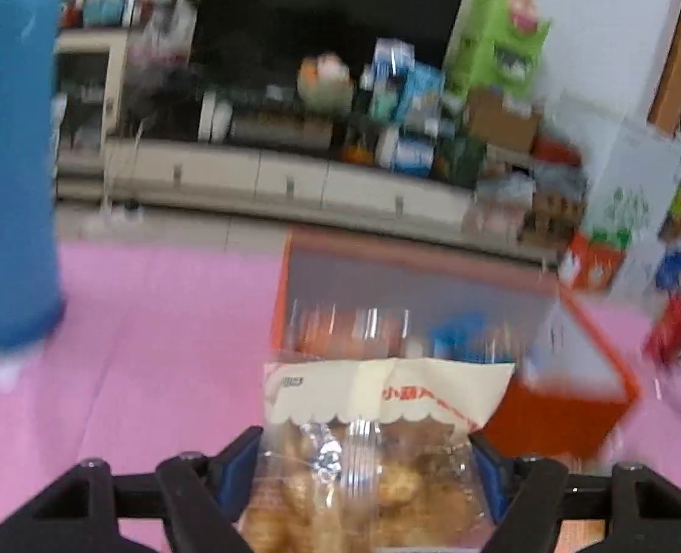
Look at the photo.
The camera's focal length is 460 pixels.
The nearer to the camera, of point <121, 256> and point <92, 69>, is point <121, 256>.
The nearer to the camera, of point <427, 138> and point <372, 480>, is point <372, 480>.
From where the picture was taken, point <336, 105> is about 1.58 meters away.
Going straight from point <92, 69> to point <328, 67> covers 0.88 meters.
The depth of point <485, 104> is 1.67 meters.
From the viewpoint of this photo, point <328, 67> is 1.49 meters away.
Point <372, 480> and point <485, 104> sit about 1.82 meters from each other.
